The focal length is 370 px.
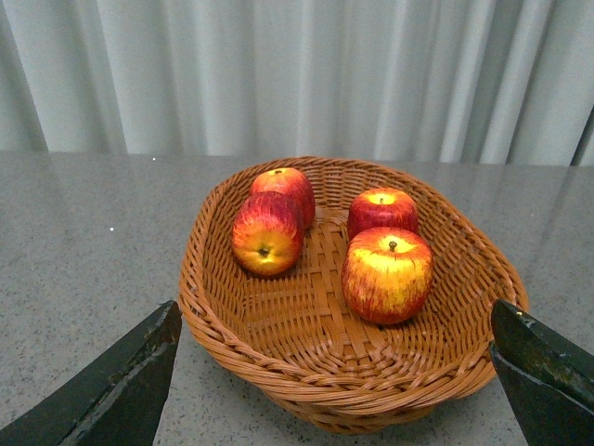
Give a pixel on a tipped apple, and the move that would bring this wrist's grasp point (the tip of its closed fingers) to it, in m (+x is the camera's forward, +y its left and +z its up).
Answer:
(267,234), offset (0.211, 0.033, 0.016)

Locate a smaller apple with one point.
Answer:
[381, 210]

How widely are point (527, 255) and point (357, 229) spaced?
20.9cm

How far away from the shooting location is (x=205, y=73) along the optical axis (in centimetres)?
60.7

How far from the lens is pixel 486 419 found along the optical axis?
232mm

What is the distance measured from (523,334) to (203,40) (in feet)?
2.048

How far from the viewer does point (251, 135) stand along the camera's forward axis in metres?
0.680

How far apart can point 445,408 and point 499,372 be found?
17.1 centimetres

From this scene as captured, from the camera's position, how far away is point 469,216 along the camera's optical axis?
482 millimetres

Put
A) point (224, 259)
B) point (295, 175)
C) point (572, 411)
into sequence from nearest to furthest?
point (572, 411), point (224, 259), point (295, 175)

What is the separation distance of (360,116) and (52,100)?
53.3 cm

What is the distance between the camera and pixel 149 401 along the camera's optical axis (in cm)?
8.1

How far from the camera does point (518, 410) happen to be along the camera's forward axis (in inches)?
3.45

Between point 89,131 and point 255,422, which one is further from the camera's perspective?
point 89,131

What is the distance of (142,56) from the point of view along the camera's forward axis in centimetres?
60.3

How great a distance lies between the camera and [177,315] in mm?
98

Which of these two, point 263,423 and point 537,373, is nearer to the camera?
point 537,373

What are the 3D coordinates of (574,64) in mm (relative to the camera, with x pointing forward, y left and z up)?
(593, -449, 264)

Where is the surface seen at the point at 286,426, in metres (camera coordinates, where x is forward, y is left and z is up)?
(0.225, 0.006, -0.121)
